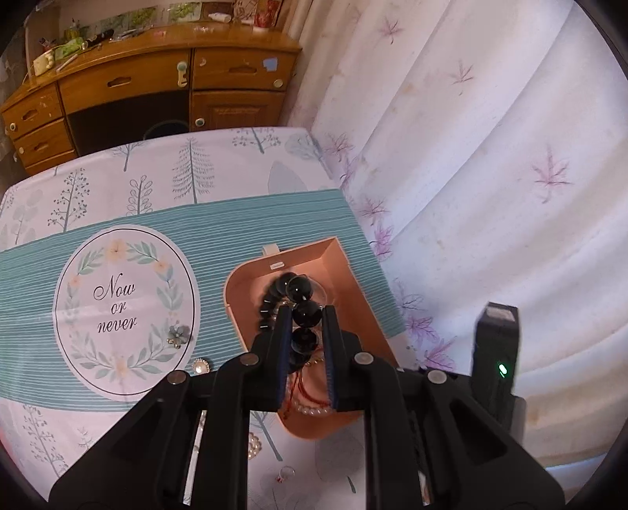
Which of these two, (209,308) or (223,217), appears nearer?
(209,308)

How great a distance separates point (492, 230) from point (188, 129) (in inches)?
36.94

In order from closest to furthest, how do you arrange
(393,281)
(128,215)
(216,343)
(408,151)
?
1. (216,343)
2. (128,215)
3. (408,151)
4. (393,281)

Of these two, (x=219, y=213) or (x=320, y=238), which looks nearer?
(x=219, y=213)

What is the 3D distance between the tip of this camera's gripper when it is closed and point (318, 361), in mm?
135

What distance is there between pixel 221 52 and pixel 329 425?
885 millimetres

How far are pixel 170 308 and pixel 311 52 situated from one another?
30.51 inches

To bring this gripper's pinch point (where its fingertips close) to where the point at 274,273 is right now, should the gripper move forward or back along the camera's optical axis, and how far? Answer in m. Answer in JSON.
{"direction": "forward", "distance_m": 0.141}

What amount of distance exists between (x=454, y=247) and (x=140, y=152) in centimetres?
51.5

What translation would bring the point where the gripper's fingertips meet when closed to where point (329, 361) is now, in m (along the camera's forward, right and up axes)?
(-0.046, 0.008, -0.009)

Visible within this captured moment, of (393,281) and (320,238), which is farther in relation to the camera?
(393,281)

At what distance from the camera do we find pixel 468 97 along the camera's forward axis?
0.810 feet

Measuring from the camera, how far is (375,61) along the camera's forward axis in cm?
36.9

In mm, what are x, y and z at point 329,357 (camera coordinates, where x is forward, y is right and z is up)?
(85, 8, -42)

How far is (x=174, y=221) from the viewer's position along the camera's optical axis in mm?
266

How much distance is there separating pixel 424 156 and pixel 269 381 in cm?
40.9

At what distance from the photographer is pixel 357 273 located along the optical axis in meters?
0.306

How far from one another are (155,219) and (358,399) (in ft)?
0.973

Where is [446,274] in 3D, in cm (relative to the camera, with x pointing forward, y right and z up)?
(34.5, 22.5, -4.5)

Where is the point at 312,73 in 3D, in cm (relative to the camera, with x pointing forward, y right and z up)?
(58.7, 1.2, 52.0)

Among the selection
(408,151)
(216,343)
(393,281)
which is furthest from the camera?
(393,281)

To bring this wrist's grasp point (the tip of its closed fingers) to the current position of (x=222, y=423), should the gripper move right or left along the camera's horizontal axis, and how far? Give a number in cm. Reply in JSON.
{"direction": "left", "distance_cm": 2.2}

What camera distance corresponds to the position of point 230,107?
2.377 feet

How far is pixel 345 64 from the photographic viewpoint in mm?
430

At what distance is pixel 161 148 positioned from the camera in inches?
12.44

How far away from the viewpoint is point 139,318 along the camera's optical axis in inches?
7.90

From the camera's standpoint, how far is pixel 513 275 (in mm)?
252
